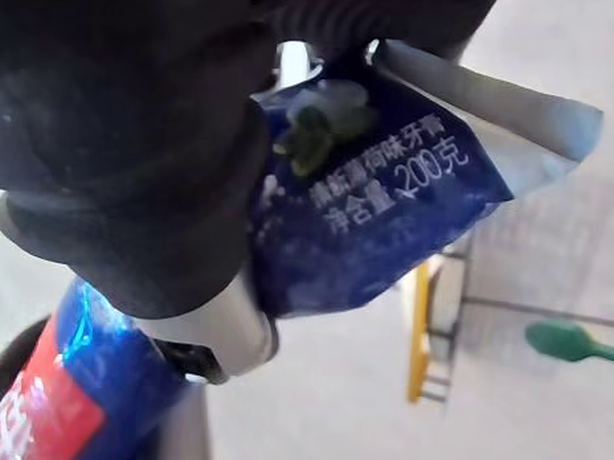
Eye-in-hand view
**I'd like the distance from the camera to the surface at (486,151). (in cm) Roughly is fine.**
I'd say 10 cm.

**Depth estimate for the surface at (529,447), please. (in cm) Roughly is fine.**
Roughly 57 cm from the viewpoint.

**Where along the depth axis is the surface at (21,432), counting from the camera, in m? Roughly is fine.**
0.14 m or so.

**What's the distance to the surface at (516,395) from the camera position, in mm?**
Somewhere near 535 mm.

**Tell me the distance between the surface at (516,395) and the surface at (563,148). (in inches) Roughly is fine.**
Straight line: 21 in.

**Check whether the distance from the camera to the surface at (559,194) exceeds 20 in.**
no

